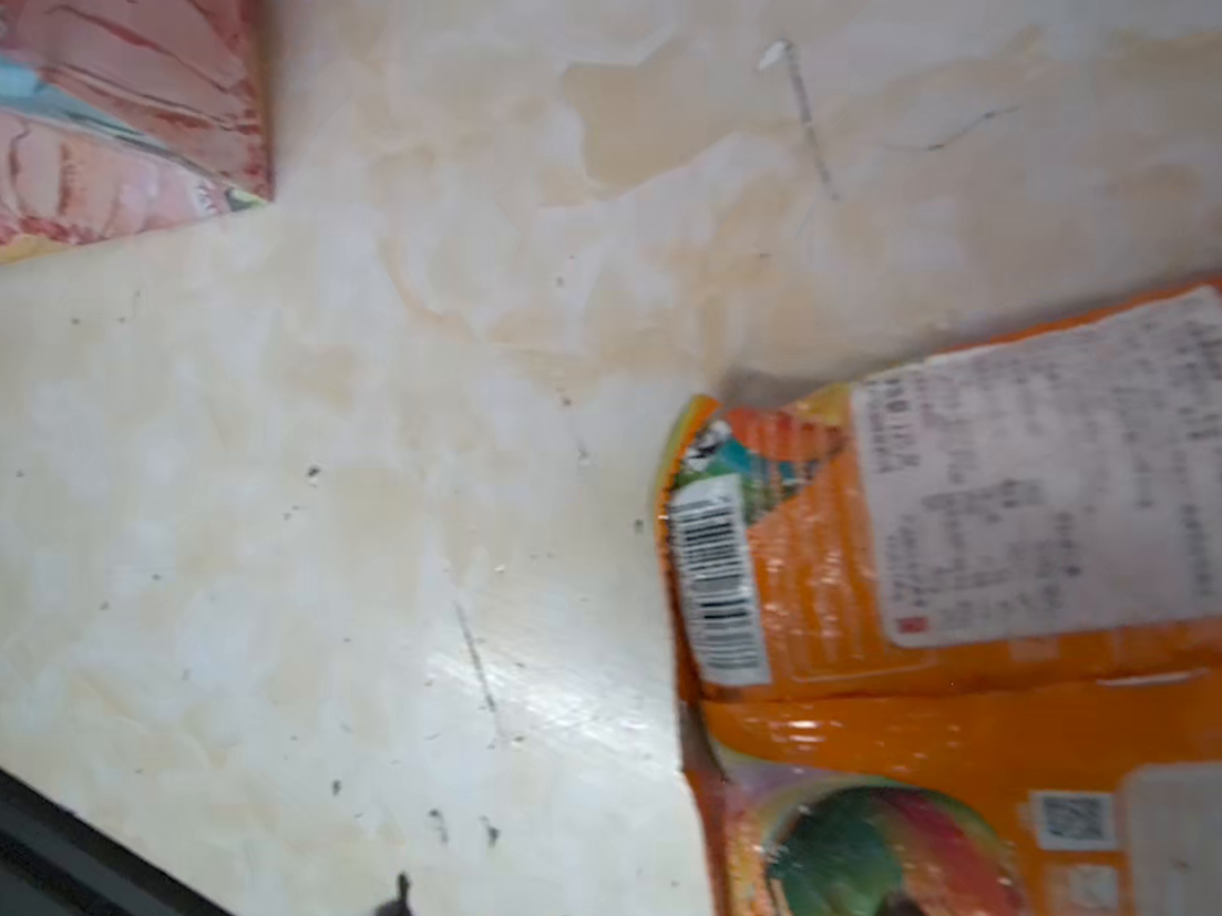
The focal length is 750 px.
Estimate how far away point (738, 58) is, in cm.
16.1
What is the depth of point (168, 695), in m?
0.211
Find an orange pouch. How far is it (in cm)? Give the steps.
Location: (1221, 471)
Edges: (1108, 312), (1220, 660)
Span in pixels = √((1220 - 1108)² + (660 - 312)²) = 366 px
True span ≈ 5.5 cm
Distance = focal length × true span / span in pixels = 750 × 5.5 / 366 = 11.3 cm
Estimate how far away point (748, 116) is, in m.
0.160
